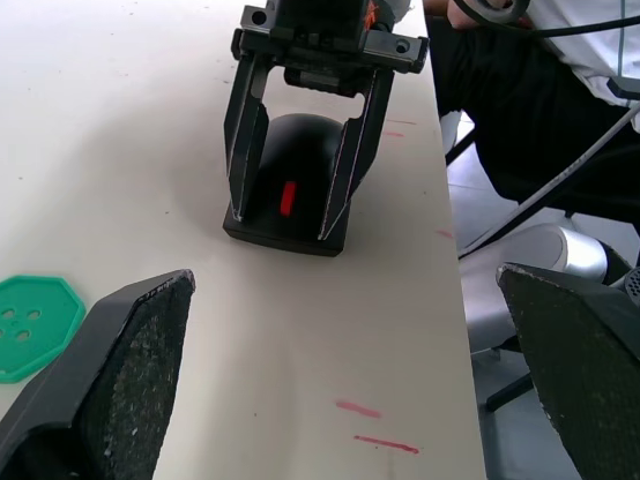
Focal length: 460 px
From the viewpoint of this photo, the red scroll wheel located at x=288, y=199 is 21.5 cm away.
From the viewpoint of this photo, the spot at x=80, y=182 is 23.6 cm away.
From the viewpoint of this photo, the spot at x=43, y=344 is 16.5 cm away.
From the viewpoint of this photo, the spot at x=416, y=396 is 16.9 cm away.
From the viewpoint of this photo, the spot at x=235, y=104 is 19.4 cm away.
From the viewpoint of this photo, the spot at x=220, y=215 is 22.8 cm away.
